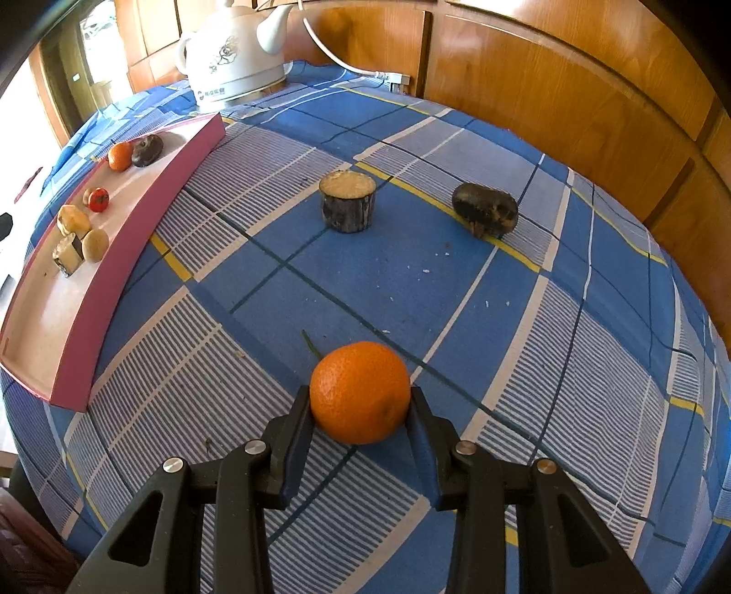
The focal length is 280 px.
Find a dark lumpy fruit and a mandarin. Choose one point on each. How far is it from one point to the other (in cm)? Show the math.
Dark lumpy fruit: pixel (485, 210), depth ~ 14.9 cm
Mandarin: pixel (360, 392), depth ~ 9.9 cm
Difference in the image plane ~ 12.0 cm
Depth difference = 14.9 - 9.9 = 5.0 cm
Distance = sqrt(difference in the image plane**2 + depth difference**2) = sqrt(12.0**2 + 5.0**2) = 13.0 cm
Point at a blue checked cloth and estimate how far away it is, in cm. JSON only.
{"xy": [526, 366], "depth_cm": 13.5}
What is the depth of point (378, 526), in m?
0.098
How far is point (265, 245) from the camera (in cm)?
16.4
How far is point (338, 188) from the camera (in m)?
0.154
